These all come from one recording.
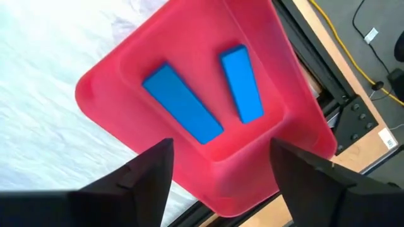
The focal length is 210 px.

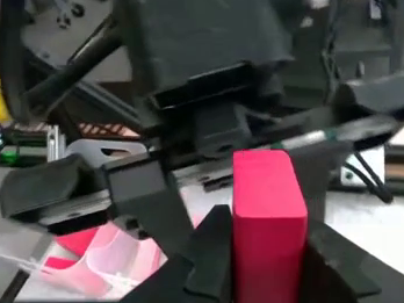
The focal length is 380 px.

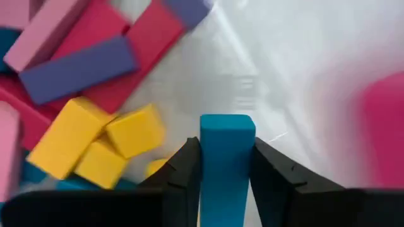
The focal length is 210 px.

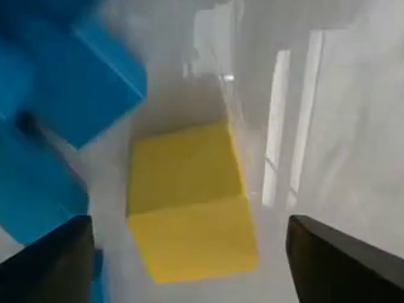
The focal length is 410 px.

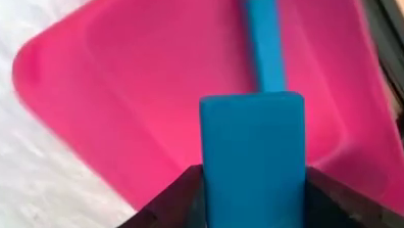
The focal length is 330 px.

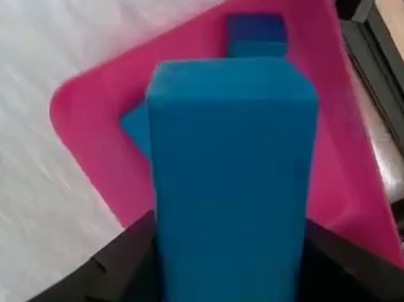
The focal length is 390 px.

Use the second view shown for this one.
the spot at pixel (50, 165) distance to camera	15.2 centimeters
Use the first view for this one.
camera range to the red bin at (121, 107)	16.4 centimeters
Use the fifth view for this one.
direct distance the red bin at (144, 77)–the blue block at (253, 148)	11.7 centimeters
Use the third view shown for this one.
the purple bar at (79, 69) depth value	14.6 centimeters
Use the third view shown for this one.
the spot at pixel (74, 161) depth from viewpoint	15.5 centimeters
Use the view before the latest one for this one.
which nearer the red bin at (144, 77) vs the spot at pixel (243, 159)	The spot at pixel (243, 159)
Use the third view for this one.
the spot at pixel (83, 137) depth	15.1 centimeters
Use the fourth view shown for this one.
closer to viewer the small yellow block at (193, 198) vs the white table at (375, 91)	The small yellow block
